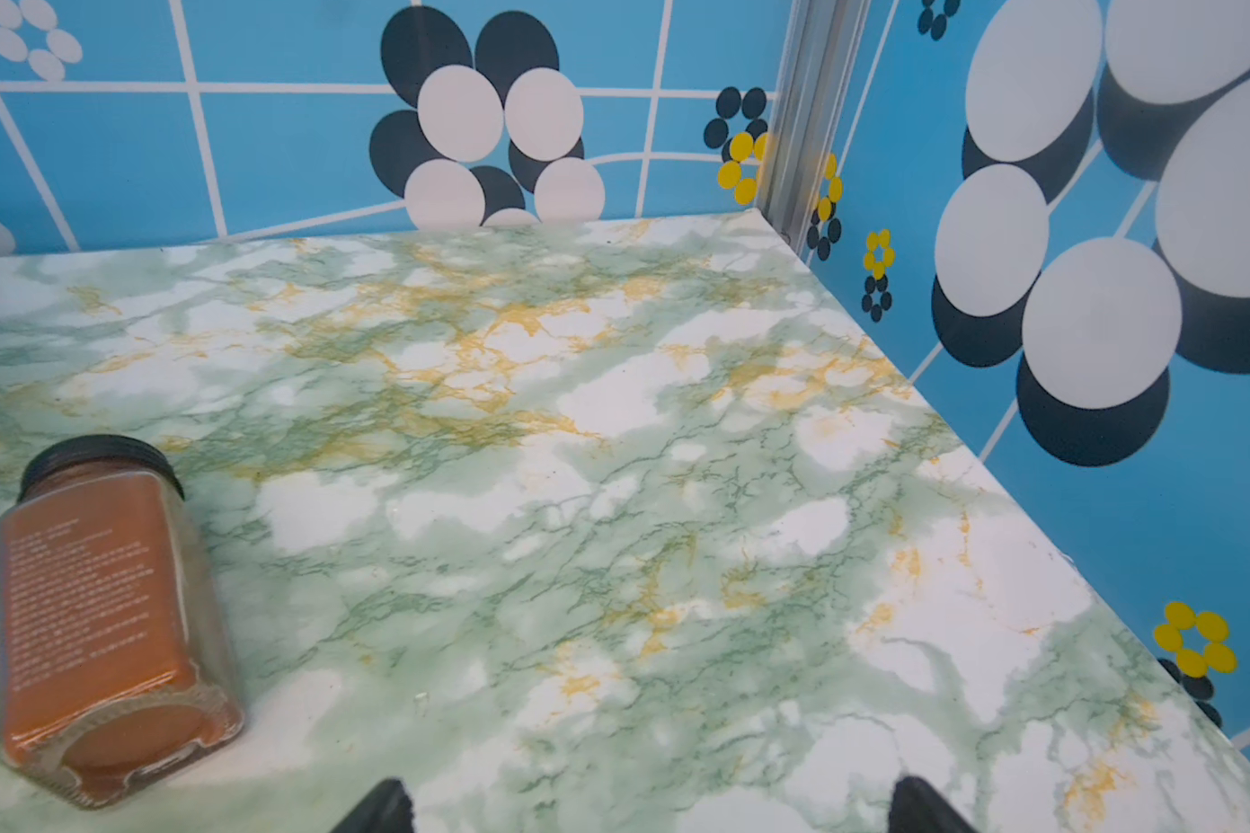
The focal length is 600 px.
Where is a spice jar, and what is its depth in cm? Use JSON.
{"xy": [119, 699], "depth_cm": 15.3}
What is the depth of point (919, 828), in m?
0.08
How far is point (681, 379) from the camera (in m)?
0.33
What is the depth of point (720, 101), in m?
0.48
